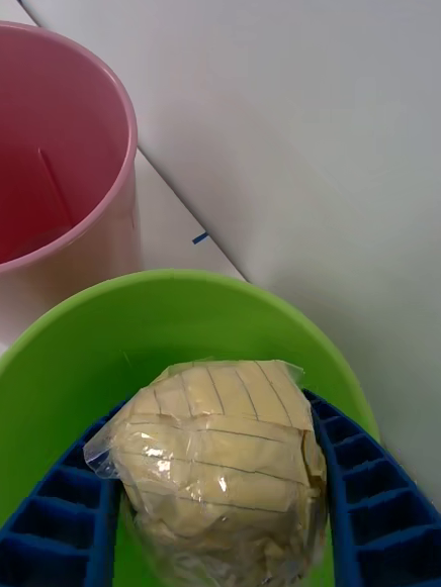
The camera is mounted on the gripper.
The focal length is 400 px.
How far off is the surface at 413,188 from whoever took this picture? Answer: About 21.1 cm.
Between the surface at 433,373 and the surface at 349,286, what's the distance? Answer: About 8.3 cm.
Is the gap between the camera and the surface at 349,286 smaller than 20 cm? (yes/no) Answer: No.
